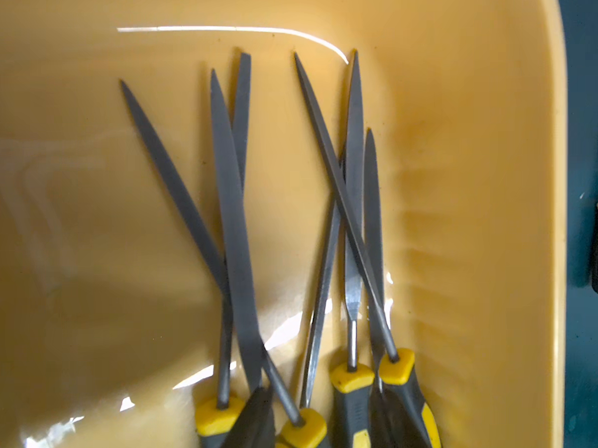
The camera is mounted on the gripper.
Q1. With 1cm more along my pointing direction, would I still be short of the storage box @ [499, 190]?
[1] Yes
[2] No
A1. 1

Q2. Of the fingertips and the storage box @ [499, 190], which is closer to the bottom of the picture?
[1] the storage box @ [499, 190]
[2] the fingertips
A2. 2

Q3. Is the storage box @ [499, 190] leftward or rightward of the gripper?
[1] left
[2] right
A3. 2

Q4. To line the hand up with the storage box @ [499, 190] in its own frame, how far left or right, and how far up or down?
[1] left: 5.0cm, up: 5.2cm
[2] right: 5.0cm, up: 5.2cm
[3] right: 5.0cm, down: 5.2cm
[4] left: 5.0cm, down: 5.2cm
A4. 2

